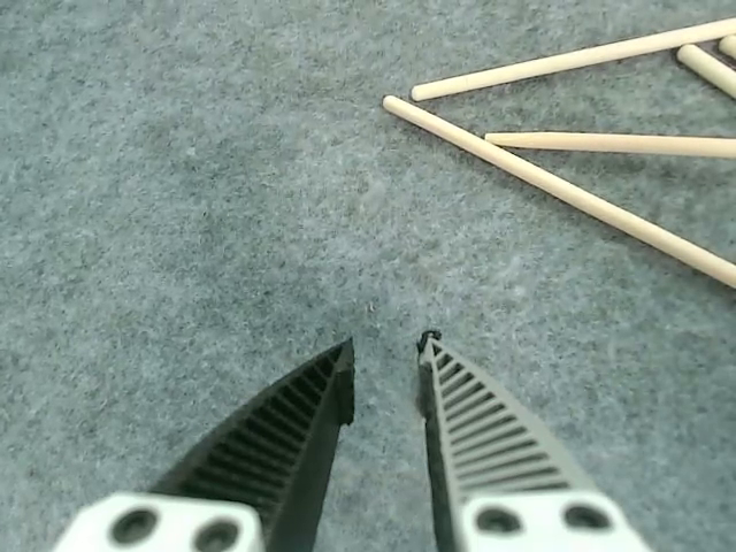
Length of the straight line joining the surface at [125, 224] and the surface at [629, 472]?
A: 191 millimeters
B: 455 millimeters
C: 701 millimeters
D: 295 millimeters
A

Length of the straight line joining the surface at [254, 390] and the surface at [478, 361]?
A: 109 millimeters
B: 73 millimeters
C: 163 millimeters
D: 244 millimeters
B

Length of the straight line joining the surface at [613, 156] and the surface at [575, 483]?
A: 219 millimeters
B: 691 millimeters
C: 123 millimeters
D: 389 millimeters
C

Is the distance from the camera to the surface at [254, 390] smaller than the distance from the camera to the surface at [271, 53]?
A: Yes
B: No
A

